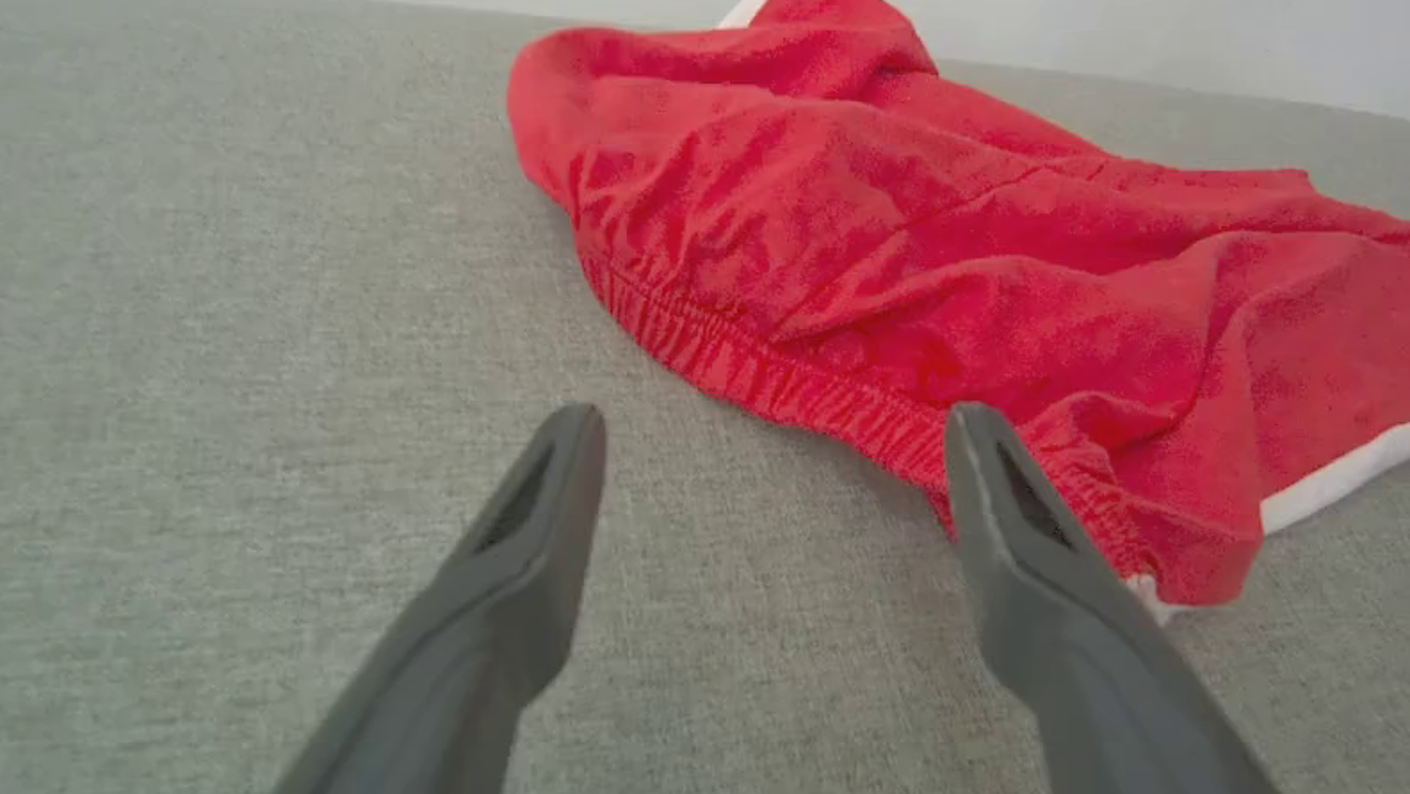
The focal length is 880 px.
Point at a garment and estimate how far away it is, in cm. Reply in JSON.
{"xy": [871, 251], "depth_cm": 20.1}
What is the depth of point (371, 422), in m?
0.180
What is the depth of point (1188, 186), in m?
0.318
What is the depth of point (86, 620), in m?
0.141
